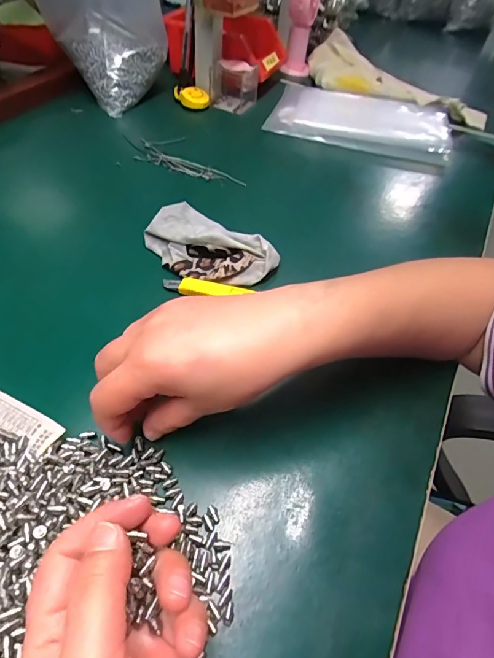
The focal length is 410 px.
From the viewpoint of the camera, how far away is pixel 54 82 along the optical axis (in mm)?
585

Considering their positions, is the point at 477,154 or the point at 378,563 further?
the point at 477,154

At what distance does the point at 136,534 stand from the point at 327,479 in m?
0.130

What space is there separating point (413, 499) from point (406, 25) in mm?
1497

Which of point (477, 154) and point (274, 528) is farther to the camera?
point (477, 154)

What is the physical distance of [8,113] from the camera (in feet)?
1.790

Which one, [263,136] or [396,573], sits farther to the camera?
[263,136]

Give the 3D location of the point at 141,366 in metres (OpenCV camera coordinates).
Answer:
(-0.056, 0.020, 0.214)

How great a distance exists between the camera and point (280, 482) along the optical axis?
26.3 centimetres

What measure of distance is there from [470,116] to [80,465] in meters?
0.722

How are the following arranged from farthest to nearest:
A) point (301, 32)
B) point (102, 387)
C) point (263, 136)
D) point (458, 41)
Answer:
1. point (458, 41)
2. point (301, 32)
3. point (263, 136)
4. point (102, 387)

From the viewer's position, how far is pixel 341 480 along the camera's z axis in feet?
0.867

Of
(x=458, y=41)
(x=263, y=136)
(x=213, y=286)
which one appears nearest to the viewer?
(x=213, y=286)

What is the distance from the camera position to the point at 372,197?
50.8 centimetres

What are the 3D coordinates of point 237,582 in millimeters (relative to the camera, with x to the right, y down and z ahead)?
(-5, 141, 225)

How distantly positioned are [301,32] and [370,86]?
192 millimetres

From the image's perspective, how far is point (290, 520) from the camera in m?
0.247

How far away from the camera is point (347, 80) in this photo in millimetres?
635

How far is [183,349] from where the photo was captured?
0.214m

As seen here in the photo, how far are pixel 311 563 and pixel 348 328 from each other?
136 mm

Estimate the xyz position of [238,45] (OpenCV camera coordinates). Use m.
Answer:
(-0.013, -0.439, 0.627)

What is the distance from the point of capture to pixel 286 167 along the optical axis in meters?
0.537

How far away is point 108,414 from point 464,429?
39.4 cm
